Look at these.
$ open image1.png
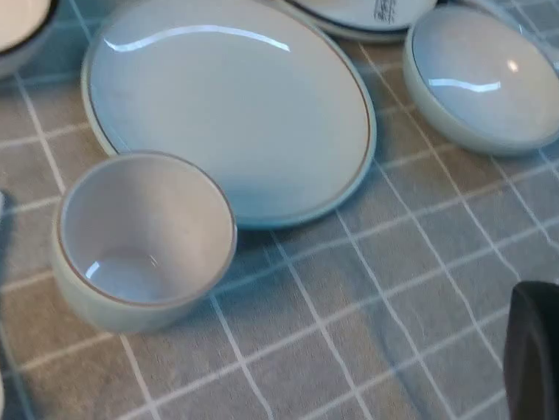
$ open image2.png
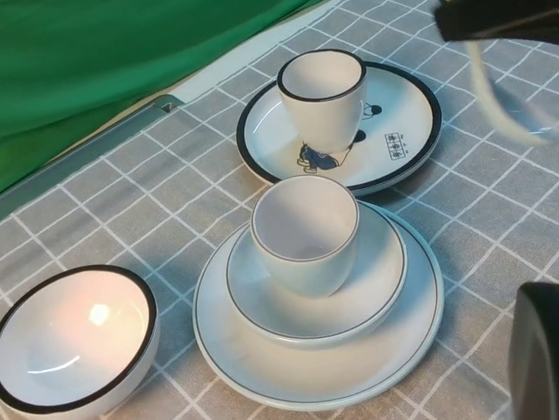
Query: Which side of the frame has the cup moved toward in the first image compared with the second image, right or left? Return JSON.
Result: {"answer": "left"}
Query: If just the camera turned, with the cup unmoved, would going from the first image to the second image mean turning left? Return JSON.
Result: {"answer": "yes"}
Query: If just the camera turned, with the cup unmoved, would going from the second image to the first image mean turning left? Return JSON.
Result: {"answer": "no"}
